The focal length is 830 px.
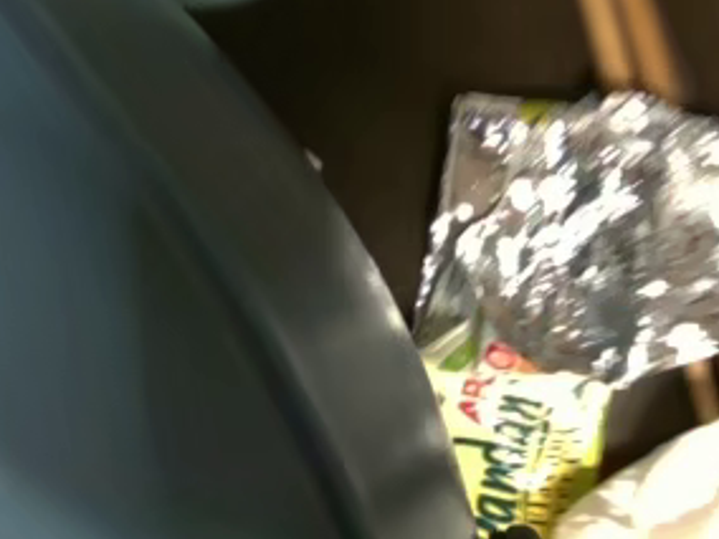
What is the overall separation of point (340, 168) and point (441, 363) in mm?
55

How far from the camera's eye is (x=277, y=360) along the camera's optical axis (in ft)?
0.202

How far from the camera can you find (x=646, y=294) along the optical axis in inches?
7.63

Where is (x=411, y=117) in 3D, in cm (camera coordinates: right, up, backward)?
(1.4, 3.9, -21.0)

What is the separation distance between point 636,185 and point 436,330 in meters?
0.060

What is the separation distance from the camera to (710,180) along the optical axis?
0.618 ft

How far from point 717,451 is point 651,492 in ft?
0.060

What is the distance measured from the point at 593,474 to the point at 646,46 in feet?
0.366

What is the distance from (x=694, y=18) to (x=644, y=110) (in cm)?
3.5

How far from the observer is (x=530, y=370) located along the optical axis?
0.652 ft

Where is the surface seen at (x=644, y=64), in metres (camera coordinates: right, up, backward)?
(0.074, 0.054, -0.207)

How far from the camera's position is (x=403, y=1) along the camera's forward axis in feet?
0.691

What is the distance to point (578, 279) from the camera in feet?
0.644

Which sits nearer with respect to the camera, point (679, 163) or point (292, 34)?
point (679, 163)

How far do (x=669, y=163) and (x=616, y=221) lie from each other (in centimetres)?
1.9

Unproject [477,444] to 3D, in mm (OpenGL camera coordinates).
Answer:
(29, -43, -201)

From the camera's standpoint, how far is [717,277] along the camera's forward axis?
191mm

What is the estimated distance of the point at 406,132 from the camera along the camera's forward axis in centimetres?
21.0

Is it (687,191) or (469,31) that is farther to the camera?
(469,31)

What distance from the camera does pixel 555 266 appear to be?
19.7 cm
